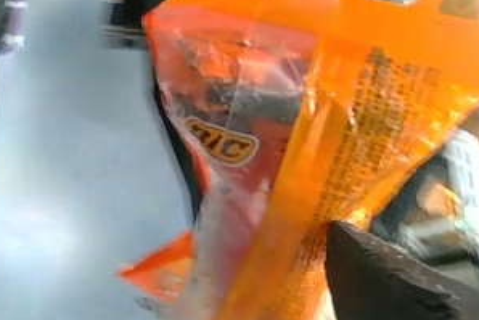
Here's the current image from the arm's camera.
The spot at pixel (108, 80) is 0.000 meters above the table.
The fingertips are 0.276 meters off the table.
